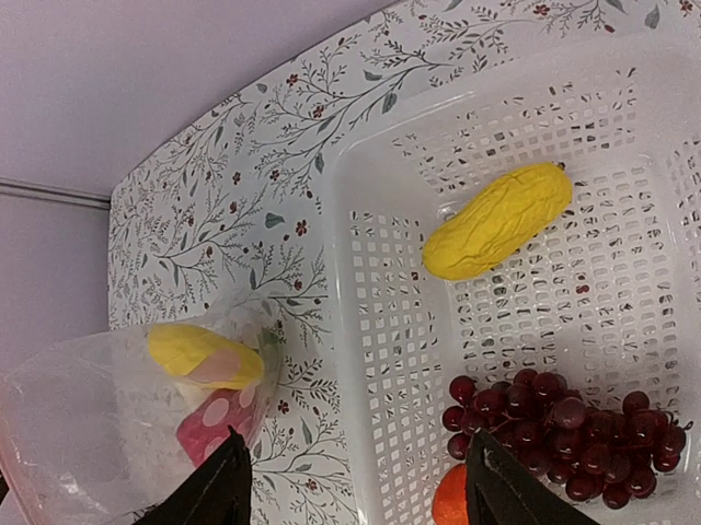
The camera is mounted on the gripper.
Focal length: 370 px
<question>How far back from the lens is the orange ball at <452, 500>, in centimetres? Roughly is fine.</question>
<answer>21</answer>
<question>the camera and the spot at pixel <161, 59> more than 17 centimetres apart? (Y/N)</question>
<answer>Y</answer>
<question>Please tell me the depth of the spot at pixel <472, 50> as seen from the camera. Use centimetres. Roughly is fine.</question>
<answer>30</answer>
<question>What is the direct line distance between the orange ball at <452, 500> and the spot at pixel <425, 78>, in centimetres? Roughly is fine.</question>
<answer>36</answer>
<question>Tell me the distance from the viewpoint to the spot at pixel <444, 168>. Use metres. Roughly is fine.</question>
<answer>0.26</answer>
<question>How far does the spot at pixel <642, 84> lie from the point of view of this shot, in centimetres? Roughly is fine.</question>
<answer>16</answer>
